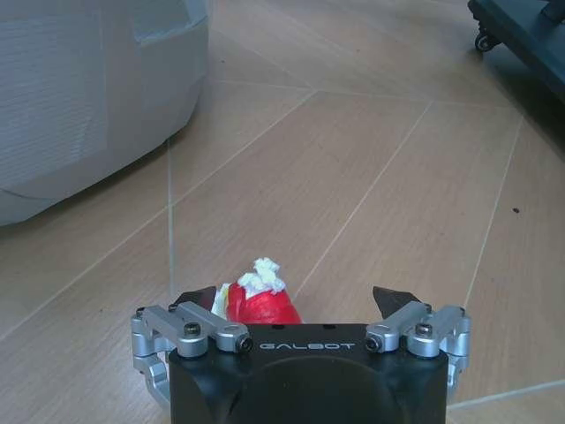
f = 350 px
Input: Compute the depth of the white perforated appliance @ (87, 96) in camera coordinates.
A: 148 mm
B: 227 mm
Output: B
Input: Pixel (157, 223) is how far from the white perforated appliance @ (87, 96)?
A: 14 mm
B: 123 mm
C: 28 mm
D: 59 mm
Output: B
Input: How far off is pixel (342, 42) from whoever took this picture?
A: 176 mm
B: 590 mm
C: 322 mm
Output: B
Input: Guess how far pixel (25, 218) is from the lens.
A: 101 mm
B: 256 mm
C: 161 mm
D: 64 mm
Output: B
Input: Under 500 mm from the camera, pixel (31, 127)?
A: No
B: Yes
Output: B
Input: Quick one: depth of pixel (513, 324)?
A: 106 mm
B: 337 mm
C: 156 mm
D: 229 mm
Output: B
